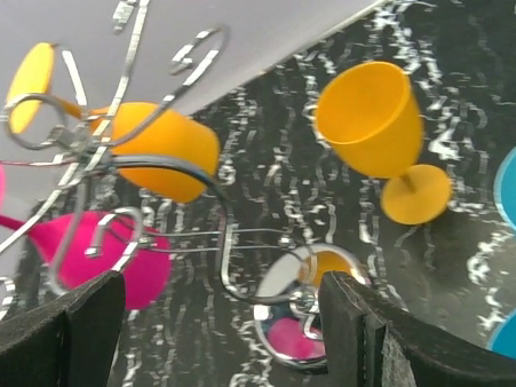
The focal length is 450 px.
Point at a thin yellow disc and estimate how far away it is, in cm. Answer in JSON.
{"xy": [417, 196], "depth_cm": 48.9}
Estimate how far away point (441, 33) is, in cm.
57.1
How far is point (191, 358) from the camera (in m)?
0.58
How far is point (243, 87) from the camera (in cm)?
76.8
